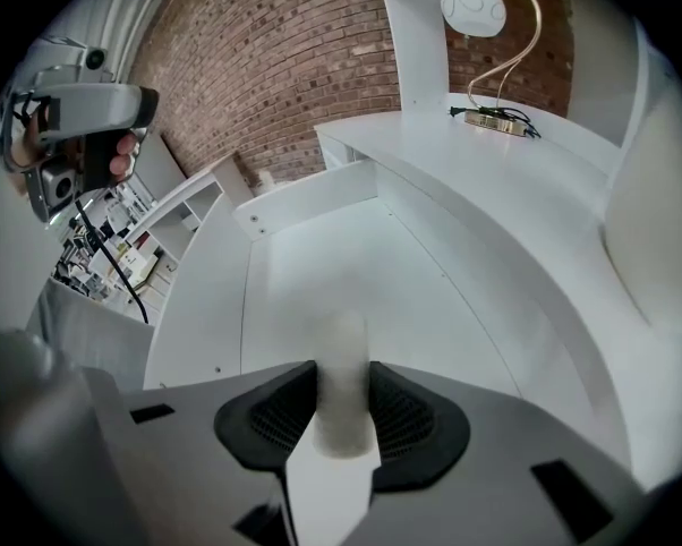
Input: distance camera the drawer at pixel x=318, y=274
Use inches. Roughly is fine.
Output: 10 in.
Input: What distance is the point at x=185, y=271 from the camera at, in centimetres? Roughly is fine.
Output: 15 cm.
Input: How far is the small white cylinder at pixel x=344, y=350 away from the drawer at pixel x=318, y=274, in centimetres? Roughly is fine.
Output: 15 cm.
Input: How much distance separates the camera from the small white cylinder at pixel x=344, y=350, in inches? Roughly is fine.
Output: 4 in.
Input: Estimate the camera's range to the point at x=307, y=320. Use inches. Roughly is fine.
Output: 8 in.
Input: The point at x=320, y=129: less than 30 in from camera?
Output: Yes.
